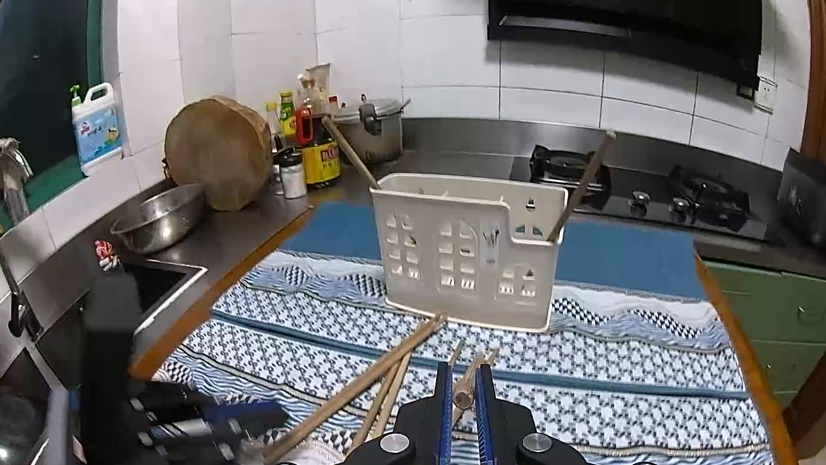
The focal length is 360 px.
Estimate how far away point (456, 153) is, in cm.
113.9
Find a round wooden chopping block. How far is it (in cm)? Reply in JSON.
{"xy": [218, 146], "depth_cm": 68.5}
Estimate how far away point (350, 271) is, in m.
0.490
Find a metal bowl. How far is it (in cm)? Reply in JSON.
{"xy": [166, 217], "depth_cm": 58.8}
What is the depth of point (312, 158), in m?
0.823
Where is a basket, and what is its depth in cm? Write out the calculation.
Pixel: (464, 249)
Edge pixels: (379, 241), (556, 260)
Size in the image = sqrt((556 - 379)^2 + (260 - 241)^2) = 178 px
Actual size: about 18.5 cm
Depth = focal length * actual size / size in the image = 360 * 18.5 / 178 = 37.4 cm
